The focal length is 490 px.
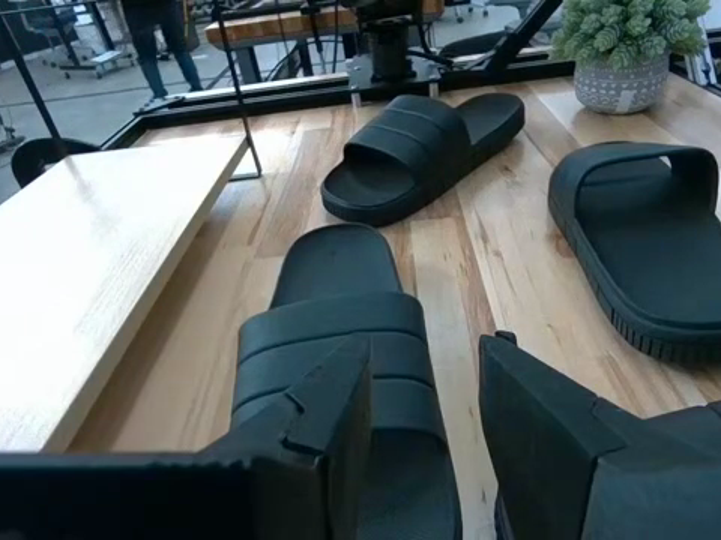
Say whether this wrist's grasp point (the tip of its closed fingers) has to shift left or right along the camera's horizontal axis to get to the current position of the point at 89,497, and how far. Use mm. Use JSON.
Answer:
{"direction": "left", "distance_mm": 35}

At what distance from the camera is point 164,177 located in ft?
1.467

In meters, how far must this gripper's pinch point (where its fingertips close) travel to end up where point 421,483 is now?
0.100

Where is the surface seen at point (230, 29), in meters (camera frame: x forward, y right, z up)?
(1.627, -0.427, 0.795)

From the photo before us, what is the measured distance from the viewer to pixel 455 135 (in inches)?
16.77

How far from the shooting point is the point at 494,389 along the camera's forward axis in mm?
89

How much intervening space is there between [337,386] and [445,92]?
2.197 ft

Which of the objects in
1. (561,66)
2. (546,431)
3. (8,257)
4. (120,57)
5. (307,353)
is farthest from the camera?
(120,57)

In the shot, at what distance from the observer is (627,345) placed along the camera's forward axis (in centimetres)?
26.8

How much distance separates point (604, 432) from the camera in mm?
62

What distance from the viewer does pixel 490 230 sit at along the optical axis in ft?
1.248

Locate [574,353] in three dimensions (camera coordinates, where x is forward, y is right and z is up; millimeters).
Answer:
(271, 122, -48)

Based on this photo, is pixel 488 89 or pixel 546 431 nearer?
pixel 546 431

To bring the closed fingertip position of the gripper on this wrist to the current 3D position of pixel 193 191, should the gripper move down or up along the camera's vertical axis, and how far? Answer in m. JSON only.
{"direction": "up", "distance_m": 0.086}

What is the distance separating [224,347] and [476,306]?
0.545 feet

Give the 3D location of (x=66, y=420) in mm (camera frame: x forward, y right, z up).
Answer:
(235, -138, -71)

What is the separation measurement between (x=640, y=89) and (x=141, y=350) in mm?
532

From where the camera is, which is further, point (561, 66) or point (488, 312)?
point (561, 66)

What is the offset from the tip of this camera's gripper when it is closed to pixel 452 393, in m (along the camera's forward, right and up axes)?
(0.154, 0.034, -0.048)

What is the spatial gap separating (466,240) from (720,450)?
0.788 feet

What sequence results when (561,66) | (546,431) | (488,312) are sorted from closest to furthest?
1. (546,431)
2. (488,312)
3. (561,66)

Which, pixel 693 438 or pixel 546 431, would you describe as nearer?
pixel 546 431

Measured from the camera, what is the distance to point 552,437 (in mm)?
68

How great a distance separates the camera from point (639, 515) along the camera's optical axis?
49mm

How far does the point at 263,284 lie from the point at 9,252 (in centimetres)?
19.1

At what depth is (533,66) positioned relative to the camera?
26.15 inches

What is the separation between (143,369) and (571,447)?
304 millimetres
